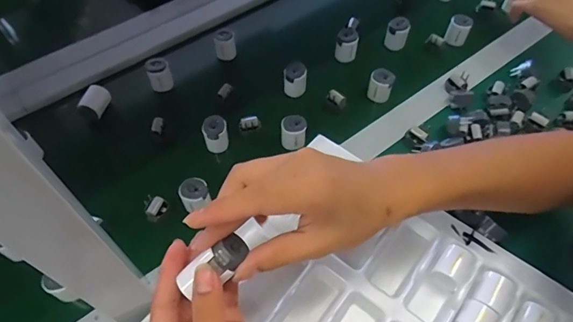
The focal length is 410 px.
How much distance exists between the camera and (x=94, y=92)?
21.28 inches

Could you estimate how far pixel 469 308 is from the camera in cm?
38.7

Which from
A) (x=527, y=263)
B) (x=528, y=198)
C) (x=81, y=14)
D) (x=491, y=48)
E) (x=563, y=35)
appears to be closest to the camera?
(x=528, y=198)

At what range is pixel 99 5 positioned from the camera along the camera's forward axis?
0.926 m

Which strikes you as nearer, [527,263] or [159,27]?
[527,263]

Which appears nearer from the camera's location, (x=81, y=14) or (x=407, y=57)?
(x=407, y=57)

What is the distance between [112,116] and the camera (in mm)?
572

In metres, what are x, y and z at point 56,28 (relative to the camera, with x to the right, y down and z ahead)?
(-0.505, -0.292, 0.907)

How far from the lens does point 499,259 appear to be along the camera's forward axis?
0.424 metres

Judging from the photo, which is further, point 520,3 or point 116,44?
point 116,44

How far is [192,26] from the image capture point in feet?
2.555

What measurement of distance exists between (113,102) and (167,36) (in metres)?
0.236

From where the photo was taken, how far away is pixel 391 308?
0.396 metres

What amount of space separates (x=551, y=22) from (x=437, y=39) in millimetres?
143

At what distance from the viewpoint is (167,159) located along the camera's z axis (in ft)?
1.845

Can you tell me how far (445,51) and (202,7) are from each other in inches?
17.71

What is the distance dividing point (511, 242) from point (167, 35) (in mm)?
638

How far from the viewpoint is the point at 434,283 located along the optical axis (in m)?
0.427

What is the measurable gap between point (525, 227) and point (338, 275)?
204 millimetres

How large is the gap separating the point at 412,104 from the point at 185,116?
31.1 cm

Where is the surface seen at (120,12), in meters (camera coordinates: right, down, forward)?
(-0.381, -0.342, 0.946)

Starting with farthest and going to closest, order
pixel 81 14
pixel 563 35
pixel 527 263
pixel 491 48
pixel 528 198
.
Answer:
pixel 81 14 → pixel 491 48 → pixel 563 35 → pixel 527 263 → pixel 528 198

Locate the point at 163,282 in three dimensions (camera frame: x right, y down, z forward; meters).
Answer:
(-0.089, 0.088, 0.299)
